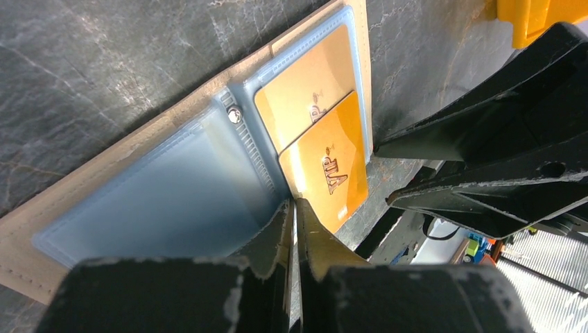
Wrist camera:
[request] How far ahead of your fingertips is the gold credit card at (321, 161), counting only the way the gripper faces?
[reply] 0.015 m
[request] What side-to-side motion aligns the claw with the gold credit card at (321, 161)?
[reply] 0.013 m to the right
